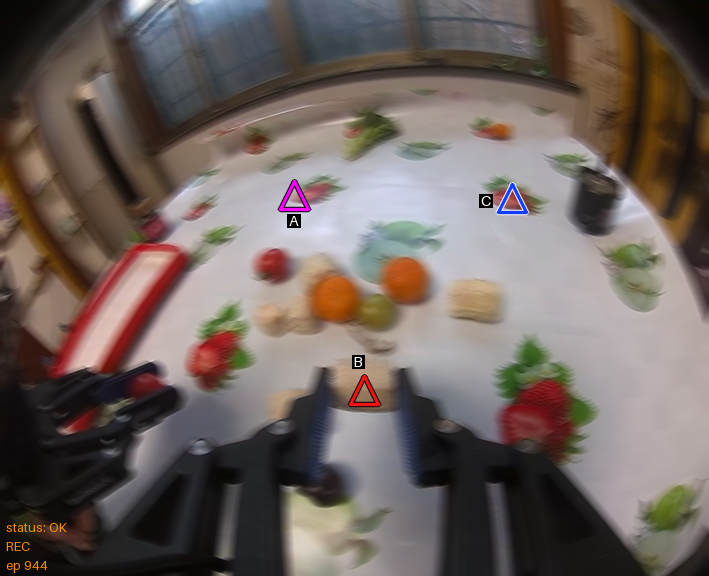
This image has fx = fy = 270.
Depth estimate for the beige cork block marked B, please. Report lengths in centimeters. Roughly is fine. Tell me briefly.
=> Estimated at 10 cm.
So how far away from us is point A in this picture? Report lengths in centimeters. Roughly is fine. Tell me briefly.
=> That's 37 cm.
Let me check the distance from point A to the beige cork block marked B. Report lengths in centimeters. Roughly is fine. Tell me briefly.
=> Best guess: 34 cm.
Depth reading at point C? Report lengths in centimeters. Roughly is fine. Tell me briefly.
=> Estimated at 28 cm.
